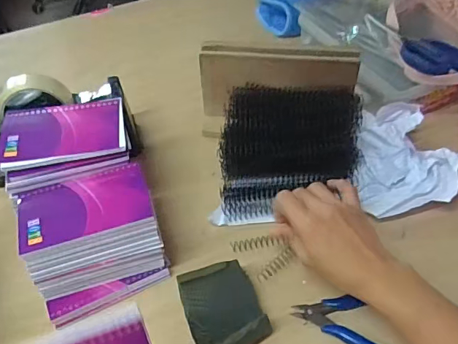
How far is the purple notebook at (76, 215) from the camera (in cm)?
44.0
